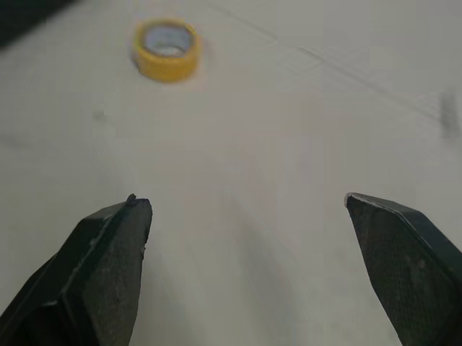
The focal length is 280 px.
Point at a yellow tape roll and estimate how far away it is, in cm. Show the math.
Position in the image: (167, 45)
Edge pixels: (134, 50), (199, 50)
Size in the image = 199 - 134 = 65 px
Real size ≈ 4.7 cm
Depth = focal length * real size / size in the image = 280 * 4.7 / 65 = 20.2 cm
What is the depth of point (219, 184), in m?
0.172
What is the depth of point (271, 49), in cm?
23.5
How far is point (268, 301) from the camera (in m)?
0.143
